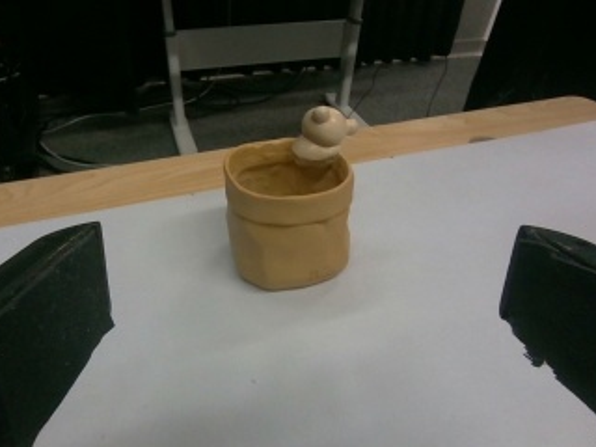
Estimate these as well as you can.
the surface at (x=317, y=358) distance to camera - 236 millimeters
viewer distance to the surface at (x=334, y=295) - 273 millimeters
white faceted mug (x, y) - not in this picture
